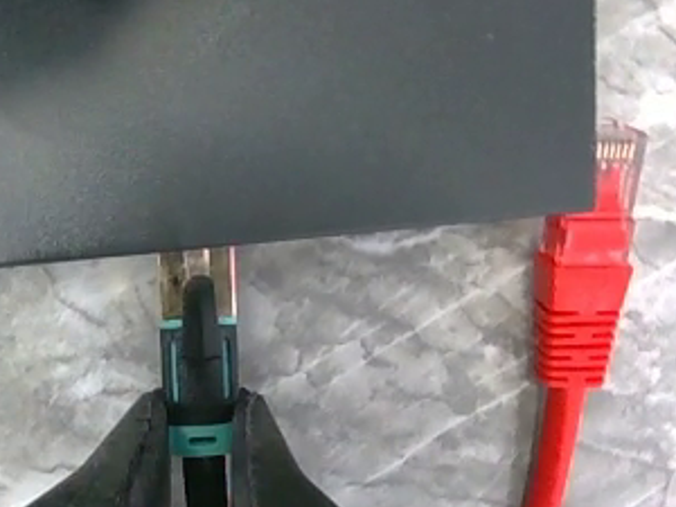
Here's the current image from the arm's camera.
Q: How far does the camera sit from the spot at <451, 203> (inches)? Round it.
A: approx. 5 in
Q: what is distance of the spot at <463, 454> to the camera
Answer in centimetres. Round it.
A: approx. 16 cm
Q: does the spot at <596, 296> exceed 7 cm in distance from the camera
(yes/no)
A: yes
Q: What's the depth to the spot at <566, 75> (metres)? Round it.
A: approx. 0.13 m
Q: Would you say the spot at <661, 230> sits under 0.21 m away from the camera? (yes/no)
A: yes
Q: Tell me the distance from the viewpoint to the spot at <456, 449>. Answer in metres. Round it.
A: approx. 0.16 m
